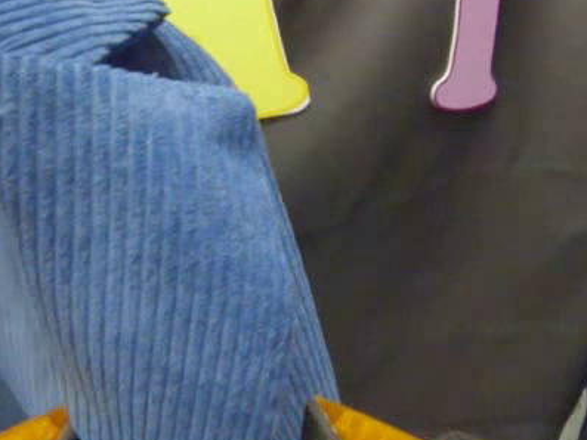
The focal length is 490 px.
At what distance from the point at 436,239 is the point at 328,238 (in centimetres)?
18.9

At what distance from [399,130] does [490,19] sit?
0.246m

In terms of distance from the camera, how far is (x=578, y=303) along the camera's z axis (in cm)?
84.0

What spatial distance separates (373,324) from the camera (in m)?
0.800

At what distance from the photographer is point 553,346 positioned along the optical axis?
87.9cm

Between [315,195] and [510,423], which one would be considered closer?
[315,195]

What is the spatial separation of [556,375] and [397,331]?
0.452 m

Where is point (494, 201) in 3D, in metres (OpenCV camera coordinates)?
(0.328, -0.039, 0.744)

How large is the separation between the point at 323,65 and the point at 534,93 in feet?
1.182

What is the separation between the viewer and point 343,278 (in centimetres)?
73.3

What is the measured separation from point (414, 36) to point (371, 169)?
0.215 m

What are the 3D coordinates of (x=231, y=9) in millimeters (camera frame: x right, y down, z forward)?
(-59, -283, 527)

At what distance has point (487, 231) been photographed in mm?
764

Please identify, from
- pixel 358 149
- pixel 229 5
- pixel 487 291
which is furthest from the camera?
pixel 487 291

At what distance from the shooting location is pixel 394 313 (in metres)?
0.801

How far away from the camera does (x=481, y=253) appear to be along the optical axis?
779mm

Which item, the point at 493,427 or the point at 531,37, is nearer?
the point at 531,37

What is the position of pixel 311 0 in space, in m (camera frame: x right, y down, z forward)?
(0.037, -0.308, 0.554)

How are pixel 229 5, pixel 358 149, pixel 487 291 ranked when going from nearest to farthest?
1. pixel 229 5
2. pixel 358 149
3. pixel 487 291

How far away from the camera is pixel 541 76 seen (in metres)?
0.675

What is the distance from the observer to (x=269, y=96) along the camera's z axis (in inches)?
22.61

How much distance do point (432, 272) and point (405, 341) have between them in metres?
0.161

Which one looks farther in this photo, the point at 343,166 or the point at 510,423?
the point at 510,423
